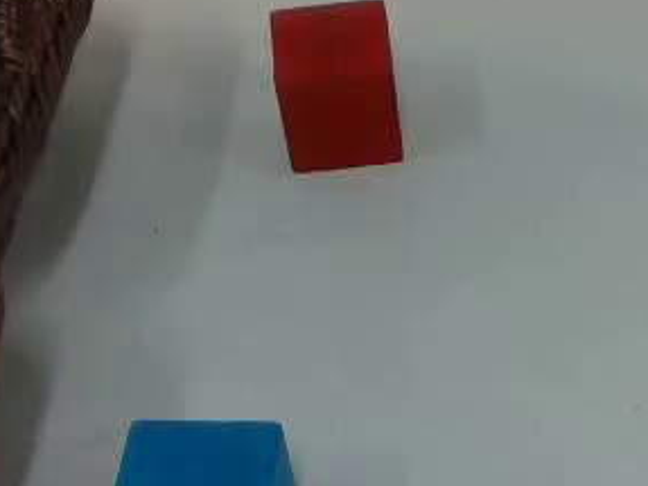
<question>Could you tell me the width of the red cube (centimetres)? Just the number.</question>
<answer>4.8</answer>
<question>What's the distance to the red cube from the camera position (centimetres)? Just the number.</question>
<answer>55.9</answer>
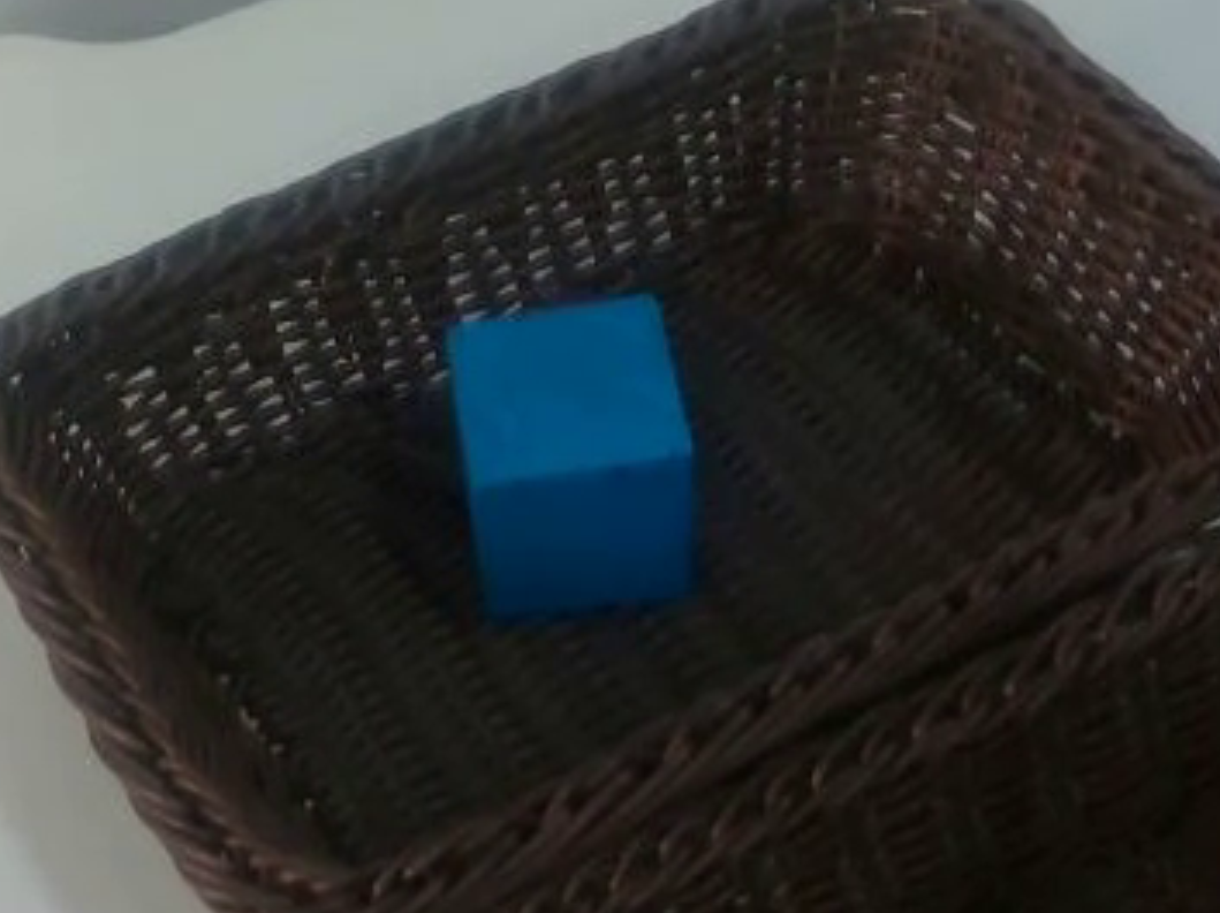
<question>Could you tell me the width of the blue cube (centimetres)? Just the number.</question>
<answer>5.0</answer>
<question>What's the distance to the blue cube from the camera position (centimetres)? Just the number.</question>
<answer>46.1</answer>
